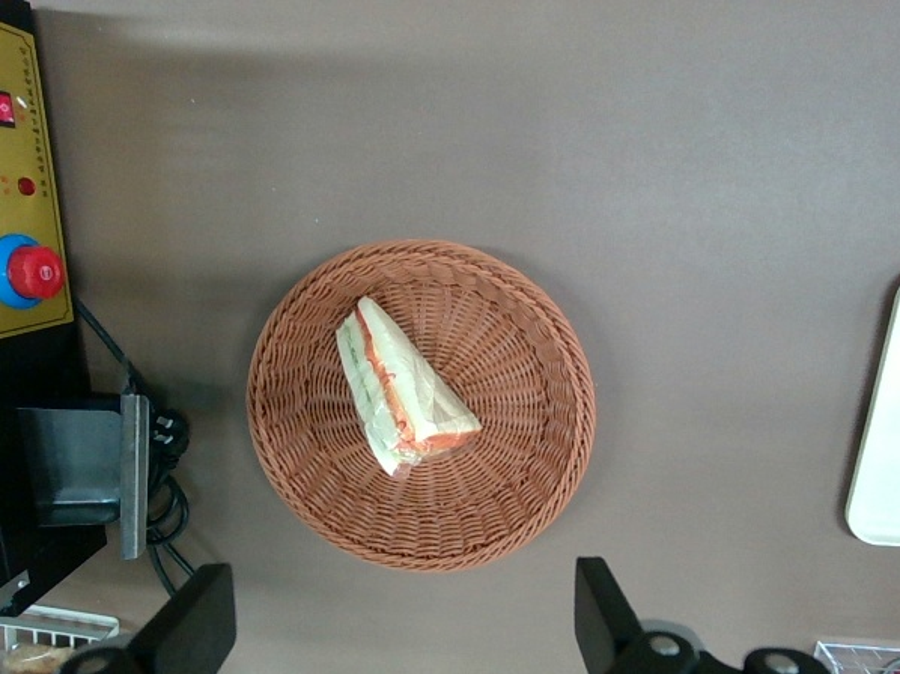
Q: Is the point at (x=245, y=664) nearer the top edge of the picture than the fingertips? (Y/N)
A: N
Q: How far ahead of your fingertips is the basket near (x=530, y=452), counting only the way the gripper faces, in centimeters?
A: around 36.2 cm
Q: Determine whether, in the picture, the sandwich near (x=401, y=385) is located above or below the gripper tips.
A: above
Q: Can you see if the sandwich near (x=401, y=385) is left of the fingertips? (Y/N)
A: Y
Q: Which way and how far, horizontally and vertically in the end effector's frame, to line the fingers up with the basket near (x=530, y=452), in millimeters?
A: right: 55 mm, then down: 85 mm
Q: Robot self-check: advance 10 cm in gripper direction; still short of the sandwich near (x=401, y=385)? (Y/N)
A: Y
